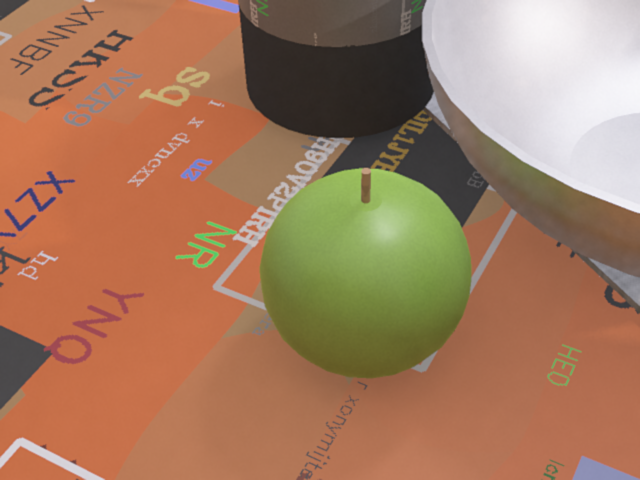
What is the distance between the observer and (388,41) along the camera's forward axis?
0.33 meters

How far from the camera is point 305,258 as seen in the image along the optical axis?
0.25m

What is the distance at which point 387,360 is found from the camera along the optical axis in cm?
25.2

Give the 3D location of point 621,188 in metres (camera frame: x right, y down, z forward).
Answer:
(0.103, -0.018, 0.325)

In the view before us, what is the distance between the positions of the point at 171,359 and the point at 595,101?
187mm

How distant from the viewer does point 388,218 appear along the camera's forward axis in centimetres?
24.8

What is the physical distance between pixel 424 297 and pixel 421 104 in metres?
0.14

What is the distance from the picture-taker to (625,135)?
1.134 feet

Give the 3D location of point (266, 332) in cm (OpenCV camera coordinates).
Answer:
(-1.6, 2.8, 29.2)

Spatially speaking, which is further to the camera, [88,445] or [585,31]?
[585,31]

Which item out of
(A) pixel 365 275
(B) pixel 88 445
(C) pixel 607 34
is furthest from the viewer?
(C) pixel 607 34

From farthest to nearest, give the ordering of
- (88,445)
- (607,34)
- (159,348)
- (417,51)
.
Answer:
(607,34), (417,51), (159,348), (88,445)

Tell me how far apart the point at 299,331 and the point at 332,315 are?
0.01 meters

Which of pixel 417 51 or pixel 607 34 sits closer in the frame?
pixel 417 51

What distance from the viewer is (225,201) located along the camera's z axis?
13.23 inches

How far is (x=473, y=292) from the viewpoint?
0.30 meters

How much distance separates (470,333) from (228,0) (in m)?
0.22

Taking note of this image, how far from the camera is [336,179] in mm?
262

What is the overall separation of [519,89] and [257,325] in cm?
13.5

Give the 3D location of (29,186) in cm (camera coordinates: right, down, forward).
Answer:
(-10.5, -1.9, 34.5)

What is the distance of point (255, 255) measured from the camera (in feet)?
1.04

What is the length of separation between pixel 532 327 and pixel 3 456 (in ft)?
0.52
